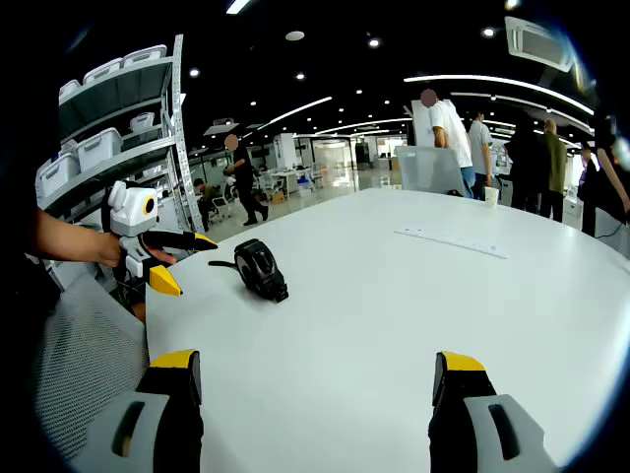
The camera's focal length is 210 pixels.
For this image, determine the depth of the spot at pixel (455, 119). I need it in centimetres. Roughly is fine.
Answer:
Around 110 centimetres.
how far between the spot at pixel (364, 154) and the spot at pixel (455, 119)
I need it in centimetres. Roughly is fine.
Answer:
Around 389 centimetres.
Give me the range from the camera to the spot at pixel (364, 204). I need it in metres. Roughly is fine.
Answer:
Around 0.78 metres.
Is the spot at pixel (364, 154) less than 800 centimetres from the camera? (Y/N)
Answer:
Y.
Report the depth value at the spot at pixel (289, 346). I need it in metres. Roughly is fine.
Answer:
Around 0.22 metres.
